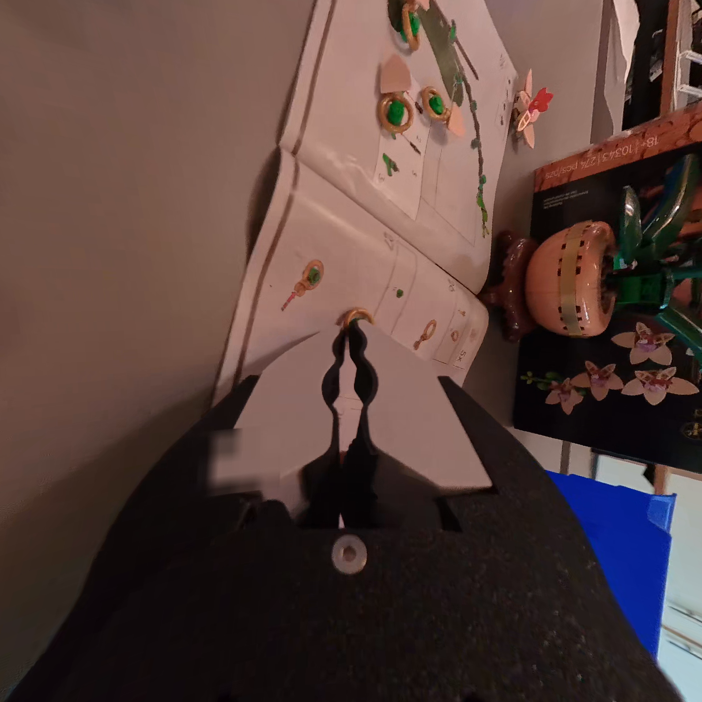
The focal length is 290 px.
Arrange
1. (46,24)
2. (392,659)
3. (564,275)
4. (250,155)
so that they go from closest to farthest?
(392,659)
(46,24)
(250,155)
(564,275)

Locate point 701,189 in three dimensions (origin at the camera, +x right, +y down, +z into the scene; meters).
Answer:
(0.250, -0.116, 0.211)

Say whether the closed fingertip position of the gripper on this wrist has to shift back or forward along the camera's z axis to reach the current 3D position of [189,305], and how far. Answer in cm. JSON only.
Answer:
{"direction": "back", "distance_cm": 3.9}

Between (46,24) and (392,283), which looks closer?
(46,24)

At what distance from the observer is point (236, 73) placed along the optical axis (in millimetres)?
109

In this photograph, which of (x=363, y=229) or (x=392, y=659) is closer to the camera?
(x=392, y=659)

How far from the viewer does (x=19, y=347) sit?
7.9cm

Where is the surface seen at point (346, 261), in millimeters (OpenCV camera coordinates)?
(-2, -44, 145)

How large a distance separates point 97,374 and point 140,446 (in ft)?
0.087

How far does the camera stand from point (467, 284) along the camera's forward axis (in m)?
0.222

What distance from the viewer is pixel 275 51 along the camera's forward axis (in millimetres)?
118

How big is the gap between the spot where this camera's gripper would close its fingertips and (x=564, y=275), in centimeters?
15.4

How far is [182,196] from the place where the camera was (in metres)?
0.101

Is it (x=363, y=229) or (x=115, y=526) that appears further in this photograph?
(x=363, y=229)

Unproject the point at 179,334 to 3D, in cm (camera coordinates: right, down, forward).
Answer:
(-6.0, -0.6, 10.3)

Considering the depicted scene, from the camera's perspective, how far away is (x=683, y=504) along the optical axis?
3.127m

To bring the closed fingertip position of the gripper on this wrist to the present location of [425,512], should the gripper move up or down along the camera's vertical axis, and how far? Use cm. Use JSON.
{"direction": "down", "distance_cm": 4.3}

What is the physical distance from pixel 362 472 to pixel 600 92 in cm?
62.9

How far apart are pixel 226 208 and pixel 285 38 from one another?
7.8 cm

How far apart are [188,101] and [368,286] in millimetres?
98

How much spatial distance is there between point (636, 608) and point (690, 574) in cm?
497.8

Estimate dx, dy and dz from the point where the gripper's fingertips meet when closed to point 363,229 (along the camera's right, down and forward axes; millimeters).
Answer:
(8, -51, 6)

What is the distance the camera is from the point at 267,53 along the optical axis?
0.116m

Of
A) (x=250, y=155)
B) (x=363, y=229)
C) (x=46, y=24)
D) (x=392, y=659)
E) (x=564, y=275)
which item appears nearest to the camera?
(x=392, y=659)

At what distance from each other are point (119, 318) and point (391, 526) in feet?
0.470

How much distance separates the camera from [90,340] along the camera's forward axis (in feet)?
0.288

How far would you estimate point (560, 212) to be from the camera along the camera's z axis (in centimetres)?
27.6
